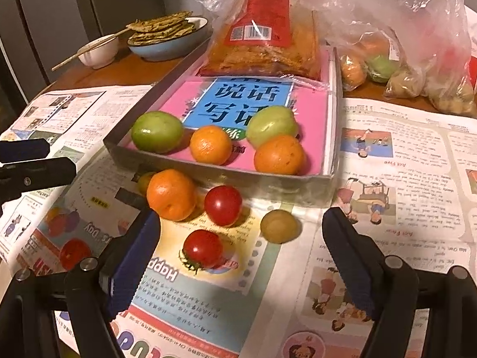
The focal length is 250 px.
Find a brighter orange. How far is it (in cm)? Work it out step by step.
Pixel: (171, 190)
Opposite edges: (148, 185), (195, 205)
Apparent span = √((195 - 148)² + (205 - 185)²) = 51 px
True span ≈ 4.0 cm
Depth = focal length × true span / apparent span = 250 × 4.0 / 51 = 19.6 cm
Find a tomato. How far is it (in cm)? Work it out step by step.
Pixel: (224, 201)
Opposite edges: (218, 224), (226, 185)
Apparent span = √((226 - 218)² + (224 - 185)²) = 40 px
True span ≈ 3.1 cm
Depth = focal length × true span / apparent span = 250 × 3.1 / 40 = 19.4 cm
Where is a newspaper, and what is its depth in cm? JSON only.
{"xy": [428, 184], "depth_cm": 19.4}
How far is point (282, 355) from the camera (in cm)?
11.6
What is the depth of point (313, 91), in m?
0.315
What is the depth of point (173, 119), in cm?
24.4
